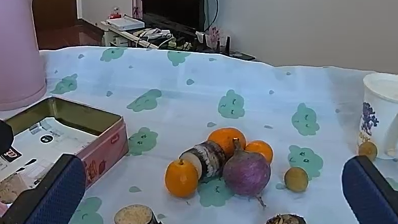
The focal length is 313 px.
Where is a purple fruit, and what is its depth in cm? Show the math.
Pixel: (246, 173)
Endpoints: (221, 171), (269, 180)
Apparent size = √((269 - 221)² + (180 - 171)²) = 49 px
Physical size ≈ 5.0 cm
Distance = focal length · physical size / apparent size = 313 · 5.0 / 49 = 31.9 cm
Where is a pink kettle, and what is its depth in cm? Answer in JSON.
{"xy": [4, 43], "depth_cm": 44.2}
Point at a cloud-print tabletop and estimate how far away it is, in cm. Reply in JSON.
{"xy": [189, 94], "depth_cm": 53.0}
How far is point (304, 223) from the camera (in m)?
0.251
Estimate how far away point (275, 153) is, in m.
0.393
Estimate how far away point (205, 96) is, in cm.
52.5
